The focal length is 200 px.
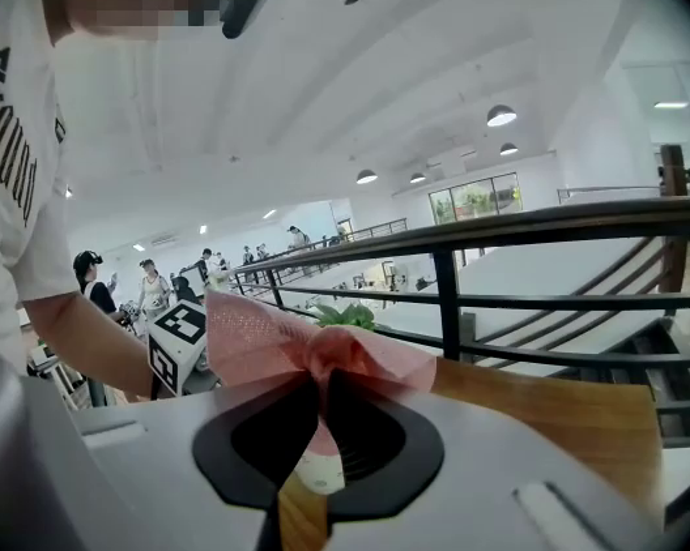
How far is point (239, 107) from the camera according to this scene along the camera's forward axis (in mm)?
2402

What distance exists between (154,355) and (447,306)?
0.689 m

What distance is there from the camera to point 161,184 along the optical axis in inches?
109.74

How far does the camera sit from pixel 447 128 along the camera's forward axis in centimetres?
442.9

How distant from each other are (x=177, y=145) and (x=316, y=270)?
14.374 feet

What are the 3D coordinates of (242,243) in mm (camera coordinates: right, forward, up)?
(-2715, 4808, 861)

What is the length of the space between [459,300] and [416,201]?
7269mm

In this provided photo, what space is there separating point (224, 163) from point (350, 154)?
11.337 ft

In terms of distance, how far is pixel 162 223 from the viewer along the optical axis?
3.109m

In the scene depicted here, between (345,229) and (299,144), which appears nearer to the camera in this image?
(299,144)

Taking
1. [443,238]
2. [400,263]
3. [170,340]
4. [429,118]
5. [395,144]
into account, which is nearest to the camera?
[170,340]

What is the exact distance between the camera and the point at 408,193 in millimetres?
6899

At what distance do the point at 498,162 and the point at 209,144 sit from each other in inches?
293.71

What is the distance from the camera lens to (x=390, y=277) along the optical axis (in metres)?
7.601

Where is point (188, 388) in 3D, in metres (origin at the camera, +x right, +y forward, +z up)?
(-0.144, 0.138, -0.107)

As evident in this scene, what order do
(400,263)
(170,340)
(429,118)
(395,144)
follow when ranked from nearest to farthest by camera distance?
1. (170,340)
2. (429,118)
3. (395,144)
4. (400,263)

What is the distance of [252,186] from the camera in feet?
13.564

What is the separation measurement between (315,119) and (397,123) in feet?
6.835

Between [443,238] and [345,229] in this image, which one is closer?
[443,238]

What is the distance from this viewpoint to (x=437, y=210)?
22.292 feet

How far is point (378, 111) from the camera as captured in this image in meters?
3.613

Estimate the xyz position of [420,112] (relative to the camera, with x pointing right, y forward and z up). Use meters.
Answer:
(1.830, 3.760, 3.796)
